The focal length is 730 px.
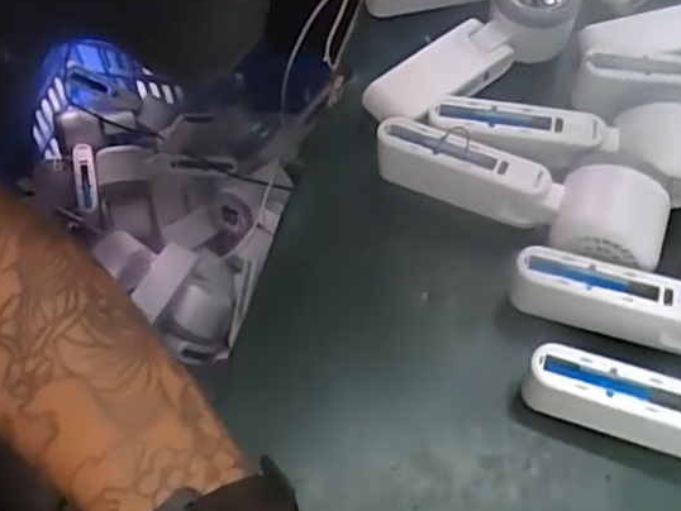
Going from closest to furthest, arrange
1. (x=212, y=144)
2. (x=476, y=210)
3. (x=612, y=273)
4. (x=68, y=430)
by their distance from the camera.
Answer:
(x=68, y=430)
(x=612, y=273)
(x=476, y=210)
(x=212, y=144)

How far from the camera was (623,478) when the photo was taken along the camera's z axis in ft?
1.215

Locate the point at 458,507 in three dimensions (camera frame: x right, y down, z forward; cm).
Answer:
(5.7, 11.9, 36.6)

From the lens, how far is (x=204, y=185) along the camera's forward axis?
2.785 ft

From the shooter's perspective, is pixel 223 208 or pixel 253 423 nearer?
pixel 253 423

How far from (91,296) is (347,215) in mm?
150

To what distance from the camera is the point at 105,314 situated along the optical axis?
0.328 metres

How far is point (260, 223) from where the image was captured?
2.728 ft

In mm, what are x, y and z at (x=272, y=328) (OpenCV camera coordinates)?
(-36, 38, 404)

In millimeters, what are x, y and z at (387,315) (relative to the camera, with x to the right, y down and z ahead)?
(26, 31, 404)

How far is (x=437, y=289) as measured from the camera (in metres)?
0.409

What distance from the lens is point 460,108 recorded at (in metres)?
0.425

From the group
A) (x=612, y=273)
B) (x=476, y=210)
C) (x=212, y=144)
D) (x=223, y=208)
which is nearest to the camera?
(x=612, y=273)

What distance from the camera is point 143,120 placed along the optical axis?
3.017 feet

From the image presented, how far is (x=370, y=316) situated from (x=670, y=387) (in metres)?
0.151

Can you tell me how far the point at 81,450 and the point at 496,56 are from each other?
1.059ft

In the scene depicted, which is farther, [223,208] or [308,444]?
[223,208]

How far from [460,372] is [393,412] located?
0.137 ft

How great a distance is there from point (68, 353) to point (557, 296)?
23.4 centimetres

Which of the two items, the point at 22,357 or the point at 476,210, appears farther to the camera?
the point at 476,210

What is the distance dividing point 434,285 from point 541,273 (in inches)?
2.36

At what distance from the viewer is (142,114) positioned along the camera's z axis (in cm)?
92.5

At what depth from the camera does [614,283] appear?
376 millimetres
